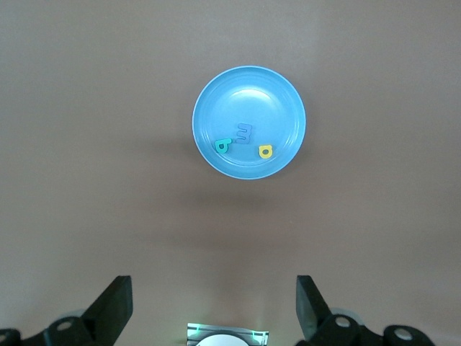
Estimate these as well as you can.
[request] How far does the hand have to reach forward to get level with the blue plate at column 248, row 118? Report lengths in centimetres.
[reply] I'd say 35.1 cm.
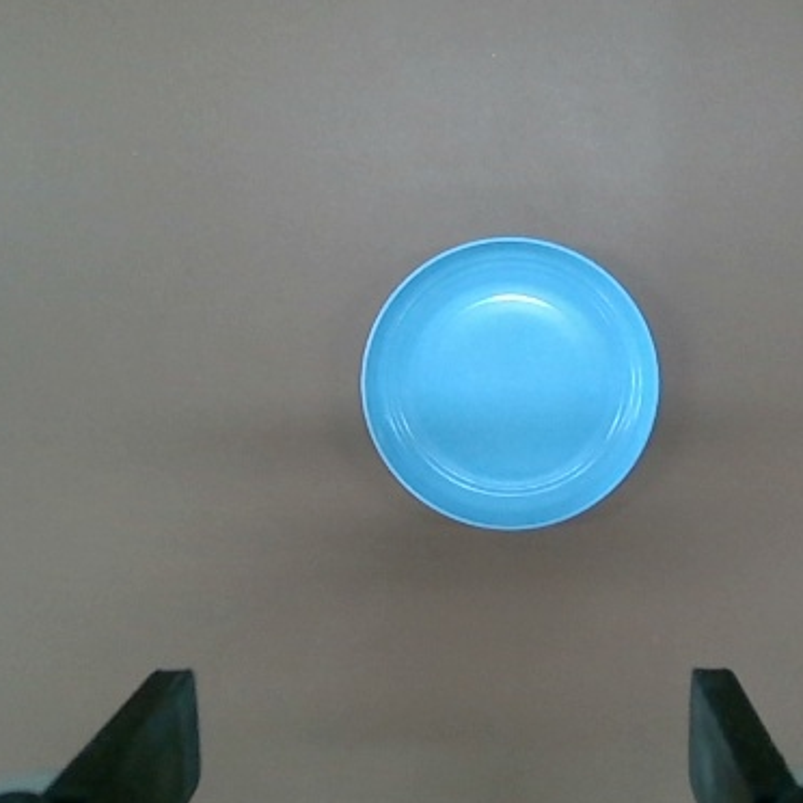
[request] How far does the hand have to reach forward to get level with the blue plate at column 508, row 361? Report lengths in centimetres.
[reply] I'd say 41.5 cm.
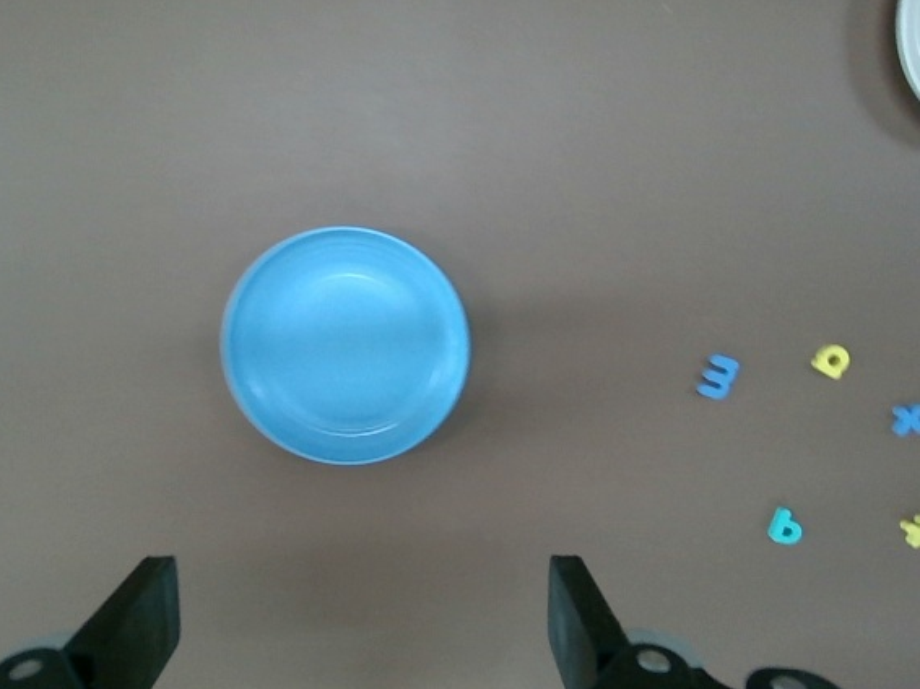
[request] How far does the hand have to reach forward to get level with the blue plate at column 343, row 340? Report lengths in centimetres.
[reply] I'd say 36.7 cm.
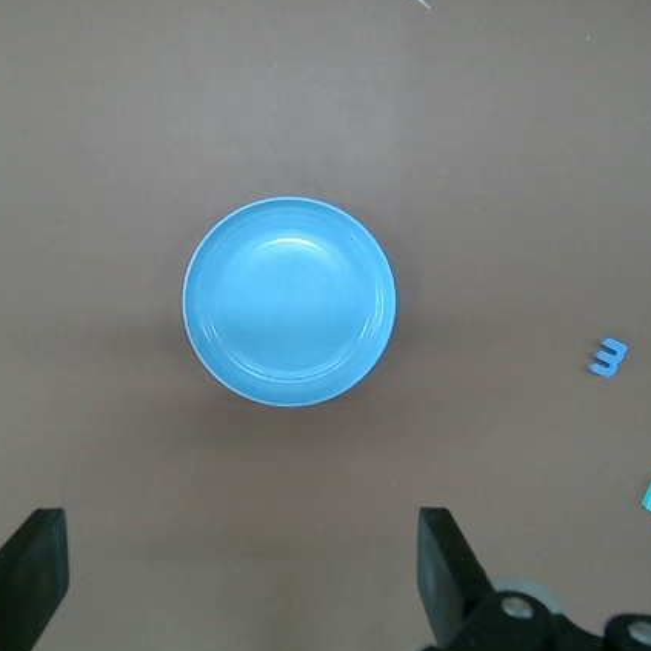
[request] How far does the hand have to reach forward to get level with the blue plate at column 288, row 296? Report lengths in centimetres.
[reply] I'd say 41.3 cm.
